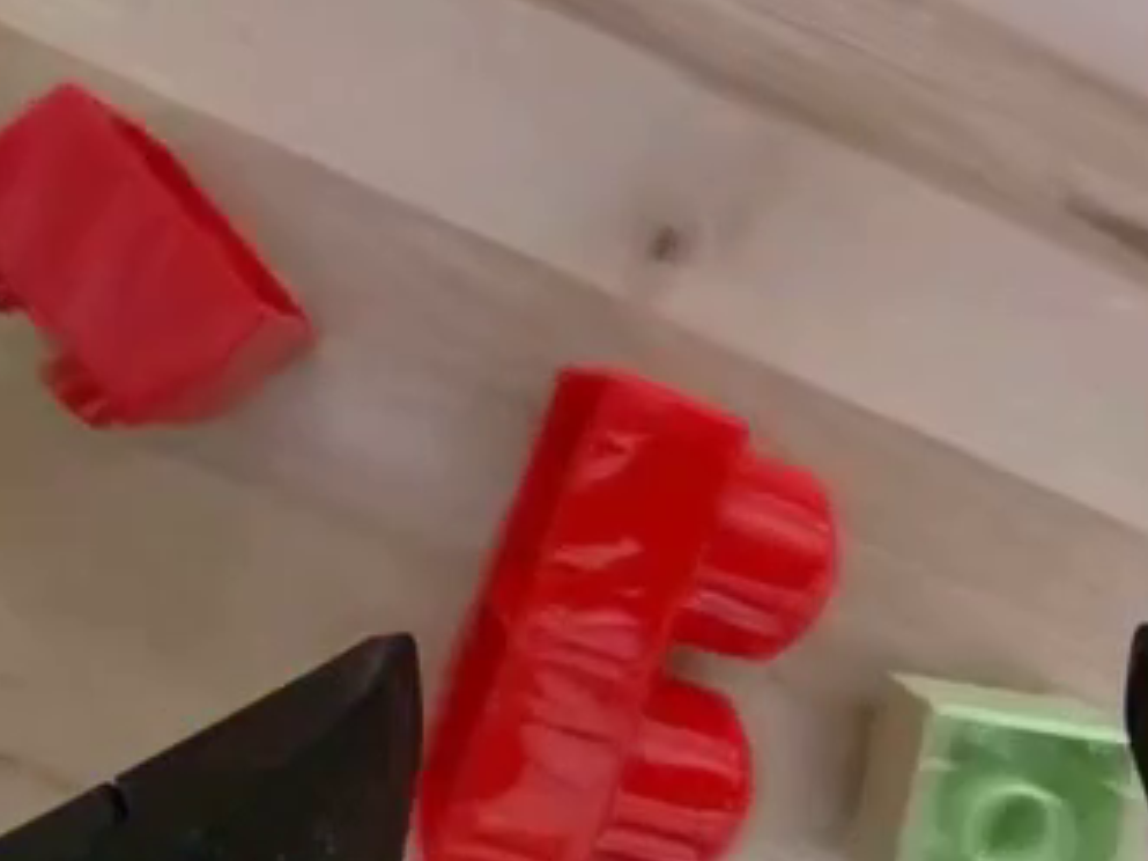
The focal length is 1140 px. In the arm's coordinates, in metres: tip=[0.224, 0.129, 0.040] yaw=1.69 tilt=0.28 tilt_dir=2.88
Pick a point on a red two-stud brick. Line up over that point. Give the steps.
Red two-stud brick: at (615, 699)
Spot straight below the gripper: (752, 624)
Offset right in the picture ≈ -0.017 m
Offset up in the picture ≈ -0.007 m
Picture right, in the arm's axes = (cos(yaw), sin(yaw)) = (cos(1.69), sin(1.69)) = (-0.119, 0.993)
Picture up, in the arm's axes = (-sin(yaw), cos(yaw)) = (-0.993, -0.119)
Move = offset right · picture right + offset up · picture up = -0.017 · (-0.119, 0.993) + (-0.007) · (-0.993, -0.119) = (0.009, -0.016) m
New position = tip + move = (0.224, 0.129) + (0.009, -0.016) = (0.233, 0.113) m
Distance to move = √(0.009² + (-0.016)²) = 0.018 m
Lined up before moving (within 0.02 m)? 0.018 < 0.02, so yes
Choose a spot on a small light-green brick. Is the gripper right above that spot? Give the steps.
Small light-green brick: at (1011, 817)
Spot straight below the gripper: (752, 624)
Offset right in the picture ≈ 0.036 m
Offset up in the picture ≈ -0.028 m
Picture right, in the arm's axes = (cos(yaw), sin(yaw)) = (cos(1.69), sin(1.69)) = (-0.119, 0.993)
Picture up, in the arm's axes = (-sin(yaw), cos(yaw)) = (-0.993, -0.119)
Move = offset right · picture right + offset up · picture up = 0.036 · (-0.119, 0.993) + (-0.028) · (-0.993, -0.119) = (0.024, 0.039) m
New position = tip + move = (0.224, 0.129) + (0.024, 0.039) = (0.248, 0.168) m
Distance to move = √(0.024² + 0.039²) = 0.046 m
Lined up (within 0.02 m)? 0.046 ≥ 0.02, so no
